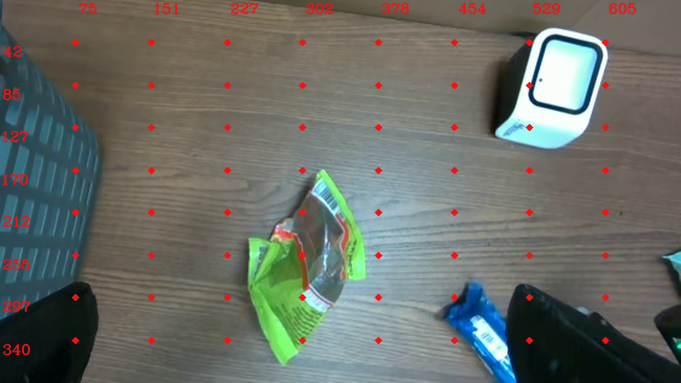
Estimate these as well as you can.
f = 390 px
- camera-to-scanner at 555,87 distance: 17.9 in.
